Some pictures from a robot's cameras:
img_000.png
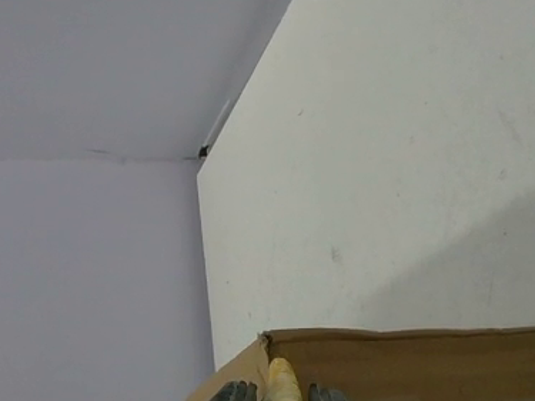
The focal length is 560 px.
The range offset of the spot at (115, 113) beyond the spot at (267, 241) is 0.180 meters.
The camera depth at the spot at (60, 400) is 0.843 meters.
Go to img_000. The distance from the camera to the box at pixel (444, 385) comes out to 0.240 meters.
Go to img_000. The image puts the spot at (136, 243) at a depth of 0.930 meters.
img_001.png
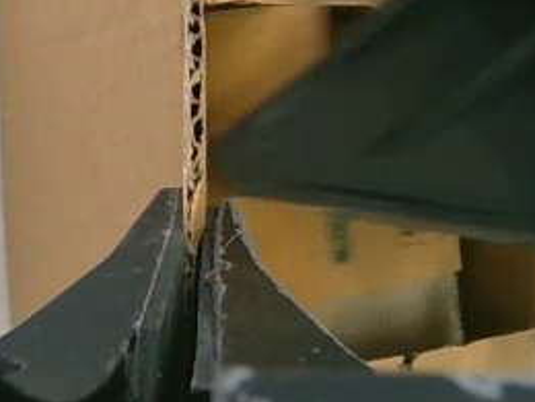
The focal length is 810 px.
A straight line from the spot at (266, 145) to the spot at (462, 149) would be 0.036 meters long.
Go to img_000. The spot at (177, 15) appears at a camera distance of 0.612 meters.
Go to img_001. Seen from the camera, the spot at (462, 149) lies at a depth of 0.146 meters.
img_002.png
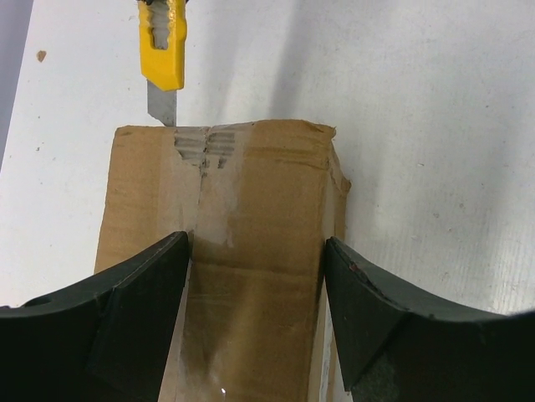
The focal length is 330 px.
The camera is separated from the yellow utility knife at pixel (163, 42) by 0.158 meters.
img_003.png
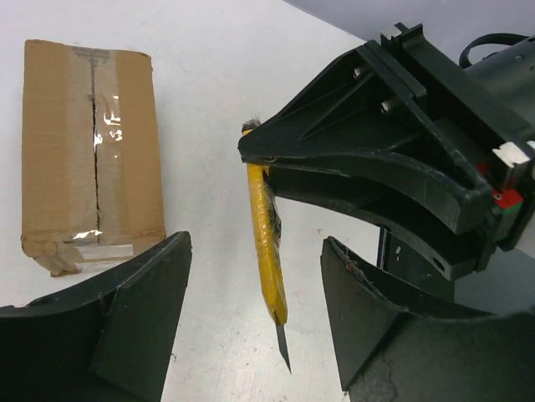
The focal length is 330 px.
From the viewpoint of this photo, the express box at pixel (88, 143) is 0.295 meters away.
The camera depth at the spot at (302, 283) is 0.470 meters.
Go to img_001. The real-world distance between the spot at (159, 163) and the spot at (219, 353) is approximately 0.102 meters.
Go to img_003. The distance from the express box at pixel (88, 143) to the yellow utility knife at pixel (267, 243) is 0.219 meters.
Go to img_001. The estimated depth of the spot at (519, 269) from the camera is 0.243 meters.
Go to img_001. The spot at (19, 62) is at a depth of 0.260 meters.
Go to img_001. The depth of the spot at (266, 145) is 0.155 meters.
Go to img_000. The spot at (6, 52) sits 0.637 meters from the camera.
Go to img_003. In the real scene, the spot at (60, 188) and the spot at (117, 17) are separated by 0.354 meters, point to point.
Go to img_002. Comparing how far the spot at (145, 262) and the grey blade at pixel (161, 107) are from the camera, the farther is the grey blade at pixel (161, 107).
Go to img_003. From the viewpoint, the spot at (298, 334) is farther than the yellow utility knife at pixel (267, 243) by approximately 0.281 meters.
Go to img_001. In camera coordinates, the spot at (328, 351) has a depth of 0.082 meters.
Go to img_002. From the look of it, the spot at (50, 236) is 0.367 meters from the camera.
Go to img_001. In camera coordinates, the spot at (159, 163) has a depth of 0.178 meters.
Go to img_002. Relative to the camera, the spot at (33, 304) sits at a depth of 0.071 meters.
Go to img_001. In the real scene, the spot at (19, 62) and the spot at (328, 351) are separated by 0.207 meters, point to point.
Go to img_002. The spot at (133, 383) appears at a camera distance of 0.092 meters.
